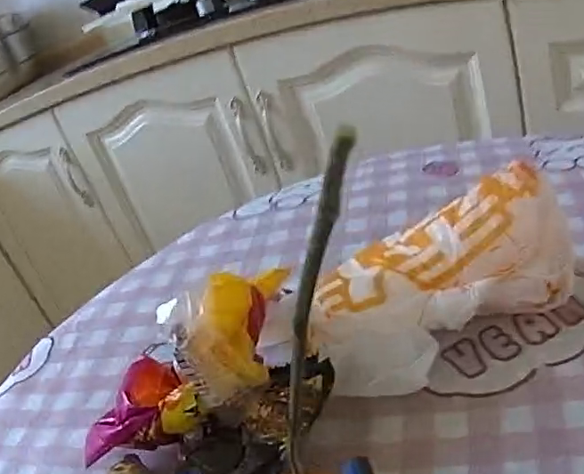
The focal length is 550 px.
the spot at <248, 97> depth estimate (cm): 86.2
depth of the spot at <142, 246> (cm): 113.5
closer to camera (the spot at <16, 392> vs the spot at <320, 52>): spot at <16, 392>
straight-line distance the spot at <490, 320> to the spot at <142, 246> (cm): 99.4
farther target (the spot at <357, 352>, the spot at <7, 138>): spot at <7, 138>
